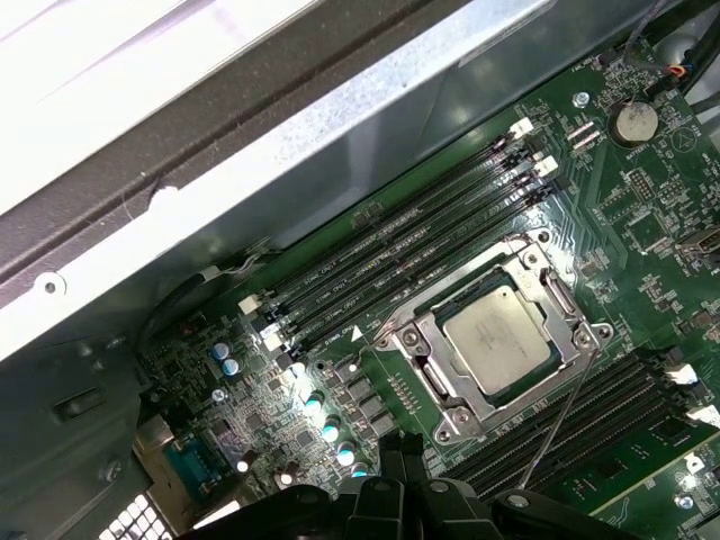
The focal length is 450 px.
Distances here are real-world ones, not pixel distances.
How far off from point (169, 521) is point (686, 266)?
0.879ft

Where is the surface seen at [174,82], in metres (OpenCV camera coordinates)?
(-0.028, -0.030, 0.068)

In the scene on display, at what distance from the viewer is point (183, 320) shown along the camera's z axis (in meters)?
0.220

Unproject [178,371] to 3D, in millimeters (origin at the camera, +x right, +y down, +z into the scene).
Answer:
(-89, 46, 221)

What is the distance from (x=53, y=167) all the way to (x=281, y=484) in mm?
193

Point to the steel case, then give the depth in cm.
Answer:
(371, 106), 7.0 cm

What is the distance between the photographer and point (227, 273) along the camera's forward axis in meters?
0.198

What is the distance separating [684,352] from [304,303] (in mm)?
190

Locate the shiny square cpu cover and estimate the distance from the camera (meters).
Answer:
[424, 361], 0.216 meters

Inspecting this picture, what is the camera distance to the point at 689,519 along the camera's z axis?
0.220 metres

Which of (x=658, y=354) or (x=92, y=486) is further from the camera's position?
(x=658, y=354)

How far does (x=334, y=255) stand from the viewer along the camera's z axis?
0.218 m

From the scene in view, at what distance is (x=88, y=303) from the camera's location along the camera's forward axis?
0.071 metres

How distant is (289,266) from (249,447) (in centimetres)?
9.2

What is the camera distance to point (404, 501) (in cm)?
10.4

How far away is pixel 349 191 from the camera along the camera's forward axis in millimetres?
195

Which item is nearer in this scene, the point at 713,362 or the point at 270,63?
the point at 270,63

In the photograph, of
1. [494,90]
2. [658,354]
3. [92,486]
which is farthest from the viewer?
[658,354]

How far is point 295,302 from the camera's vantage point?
0.218 m

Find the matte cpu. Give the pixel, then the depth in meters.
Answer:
[496, 329], 0.211 meters
